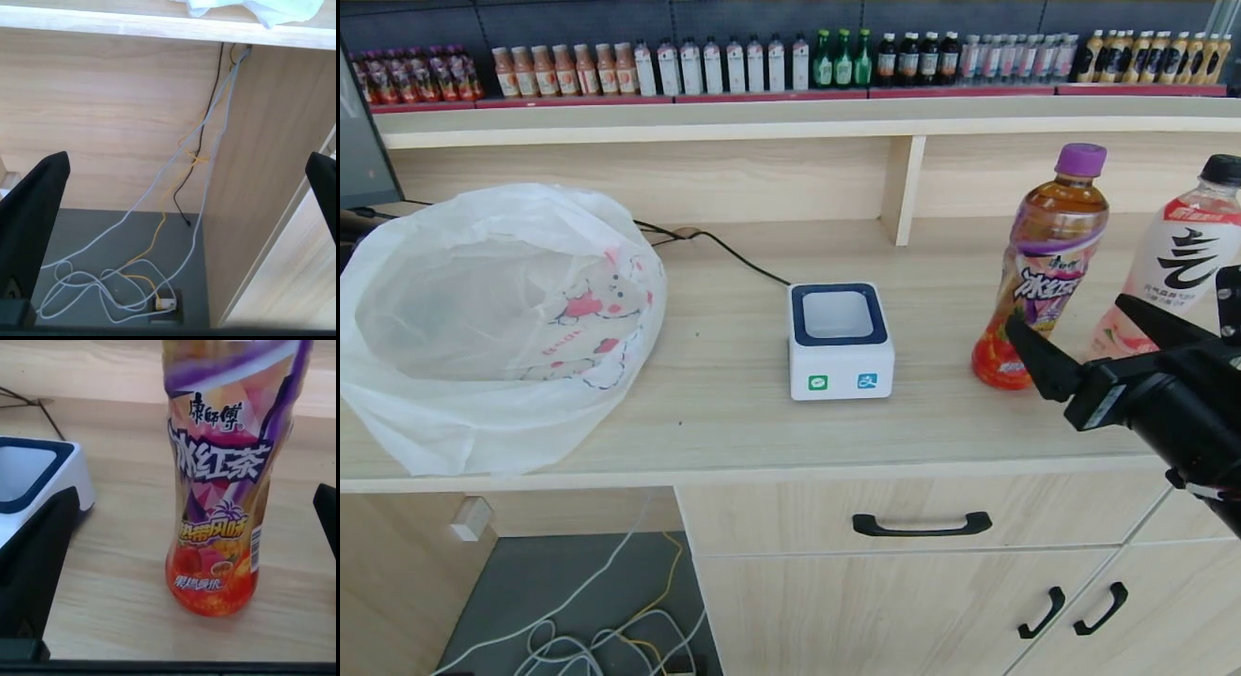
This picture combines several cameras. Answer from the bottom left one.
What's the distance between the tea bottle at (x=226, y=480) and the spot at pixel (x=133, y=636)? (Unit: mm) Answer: 130 mm.
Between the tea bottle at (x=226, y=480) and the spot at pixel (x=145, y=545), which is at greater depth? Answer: The spot at pixel (x=145, y=545).
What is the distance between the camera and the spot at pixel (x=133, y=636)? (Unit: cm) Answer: 20.7 cm.
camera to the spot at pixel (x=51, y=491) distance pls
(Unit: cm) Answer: 23.2 cm.
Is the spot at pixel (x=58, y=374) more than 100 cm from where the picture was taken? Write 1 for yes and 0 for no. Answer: 0
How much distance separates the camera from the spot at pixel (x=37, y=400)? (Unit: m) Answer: 0.601 m.
